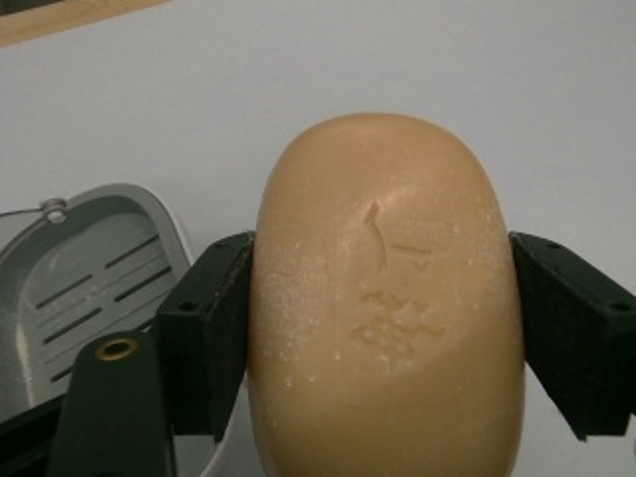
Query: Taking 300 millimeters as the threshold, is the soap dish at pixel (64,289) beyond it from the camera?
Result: no
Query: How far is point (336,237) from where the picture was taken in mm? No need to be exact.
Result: 79
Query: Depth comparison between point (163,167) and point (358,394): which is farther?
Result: point (163,167)
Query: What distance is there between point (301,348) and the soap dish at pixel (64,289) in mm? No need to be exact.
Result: 143
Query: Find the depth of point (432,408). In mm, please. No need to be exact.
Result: 70
